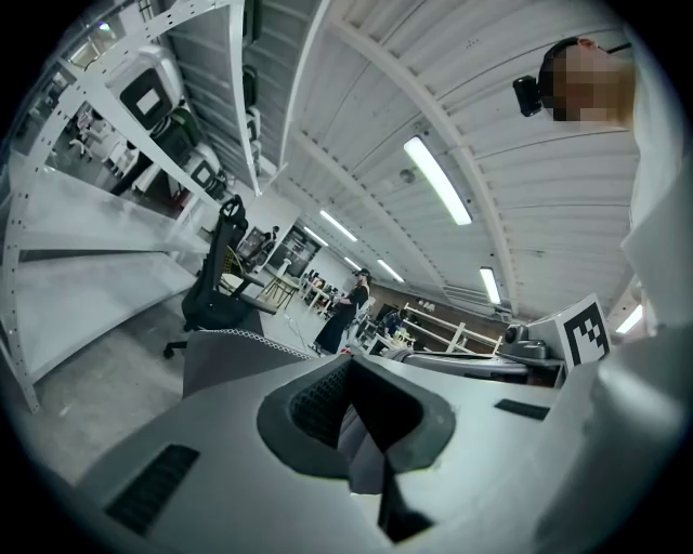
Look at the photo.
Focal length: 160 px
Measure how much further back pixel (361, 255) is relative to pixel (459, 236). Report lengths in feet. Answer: 7.3
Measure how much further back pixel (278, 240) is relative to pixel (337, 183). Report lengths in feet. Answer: 5.4
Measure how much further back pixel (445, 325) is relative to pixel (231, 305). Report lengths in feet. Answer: 9.0
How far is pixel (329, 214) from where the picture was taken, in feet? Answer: 13.1
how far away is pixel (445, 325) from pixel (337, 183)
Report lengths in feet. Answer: 14.2
